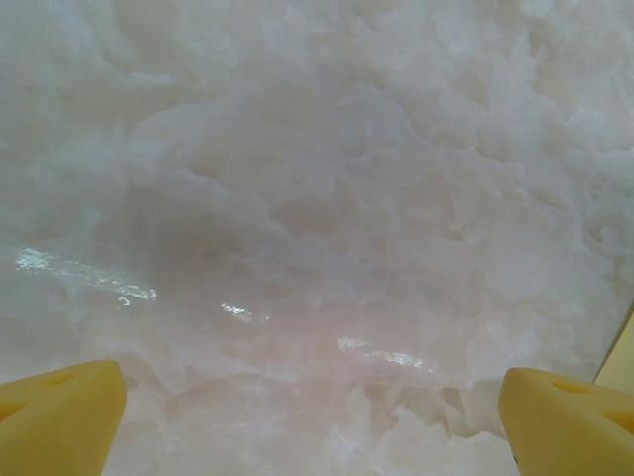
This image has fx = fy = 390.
Which is farther from the spot the photo was taken from, the spot at [270, 390] or the spot at [432, 158]? -> The spot at [432, 158].
Camera-to-spot at [151, 384] range? In centimeters, please. -> Approximately 13.5cm.
Range to the spot at [497, 63]? In centimeters, please. -> Approximately 18.8cm.
Quick check: how far is the spot at [151, 384] from the spot at [497, 63]? In centimeters, please. -> Approximately 20.7cm.
